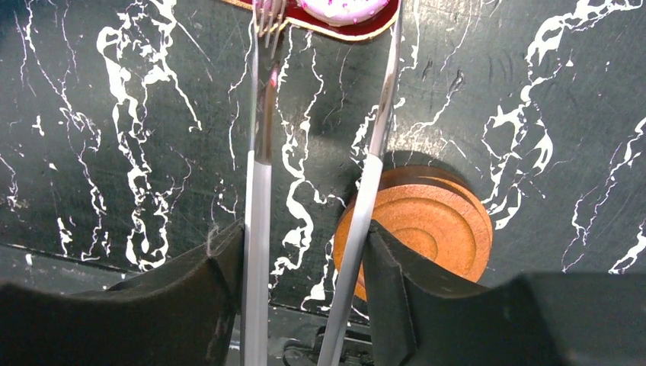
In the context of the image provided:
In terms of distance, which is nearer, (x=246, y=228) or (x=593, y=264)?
(x=246, y=228)

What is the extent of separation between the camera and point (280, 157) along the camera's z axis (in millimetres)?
253

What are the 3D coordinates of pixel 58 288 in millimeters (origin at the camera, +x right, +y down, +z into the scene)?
(-277, 106, 341)

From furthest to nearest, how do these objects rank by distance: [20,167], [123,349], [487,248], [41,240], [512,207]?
[41,240] → [20,167] → [512,207] → [487,248] → [123,349]

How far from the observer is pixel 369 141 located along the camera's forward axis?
0.789 ft

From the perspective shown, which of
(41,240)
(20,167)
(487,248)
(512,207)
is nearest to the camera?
(487,248)

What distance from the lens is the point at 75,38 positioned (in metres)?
0.230

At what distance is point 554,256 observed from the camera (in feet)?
0.870

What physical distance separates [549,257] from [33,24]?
42.3 cm

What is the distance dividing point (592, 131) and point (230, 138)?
10.03 inches

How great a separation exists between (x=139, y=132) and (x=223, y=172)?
0.072m

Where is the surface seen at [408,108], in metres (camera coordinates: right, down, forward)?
(0.059, -0.054, 0.228)

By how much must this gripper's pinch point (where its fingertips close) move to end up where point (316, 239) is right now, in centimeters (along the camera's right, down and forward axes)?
(0.2, 2.7, 13.1)

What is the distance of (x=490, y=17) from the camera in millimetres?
200

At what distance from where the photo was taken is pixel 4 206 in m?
0.299

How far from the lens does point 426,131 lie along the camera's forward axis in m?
0.233

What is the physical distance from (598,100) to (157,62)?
29.9 centimetres

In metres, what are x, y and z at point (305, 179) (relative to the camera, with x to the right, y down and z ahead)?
(-0.014, -0.005, 0.258)

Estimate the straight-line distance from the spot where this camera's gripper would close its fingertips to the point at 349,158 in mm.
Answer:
109

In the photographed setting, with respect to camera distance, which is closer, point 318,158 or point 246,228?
point 246,228

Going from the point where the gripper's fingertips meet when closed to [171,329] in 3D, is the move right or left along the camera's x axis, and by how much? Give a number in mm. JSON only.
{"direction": "left", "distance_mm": 22}

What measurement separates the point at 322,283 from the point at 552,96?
0.746ft

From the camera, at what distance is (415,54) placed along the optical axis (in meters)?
0.213

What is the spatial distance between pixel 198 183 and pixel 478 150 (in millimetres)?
216

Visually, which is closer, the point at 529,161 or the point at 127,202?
the point at 529,161

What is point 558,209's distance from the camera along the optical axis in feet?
0.813

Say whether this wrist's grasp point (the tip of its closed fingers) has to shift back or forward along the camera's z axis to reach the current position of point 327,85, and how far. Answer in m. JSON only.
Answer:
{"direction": "forward", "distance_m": 0.078}
